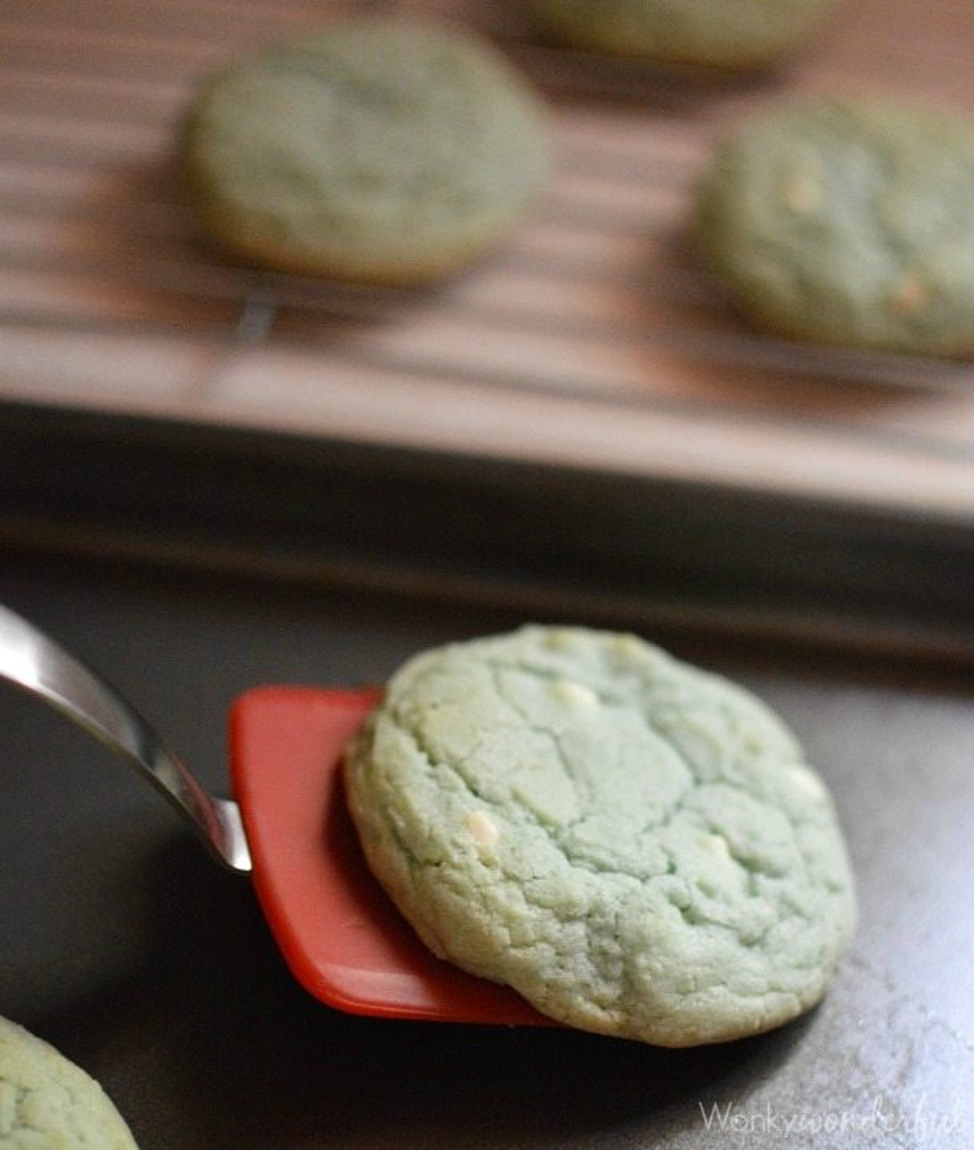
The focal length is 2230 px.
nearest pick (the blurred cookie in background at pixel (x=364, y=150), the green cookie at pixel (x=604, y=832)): green cookie
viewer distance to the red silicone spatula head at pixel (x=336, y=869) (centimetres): 33
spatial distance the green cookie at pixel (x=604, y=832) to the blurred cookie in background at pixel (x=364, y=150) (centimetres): 16
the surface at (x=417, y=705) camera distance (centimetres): 33
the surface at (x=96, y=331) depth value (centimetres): 41
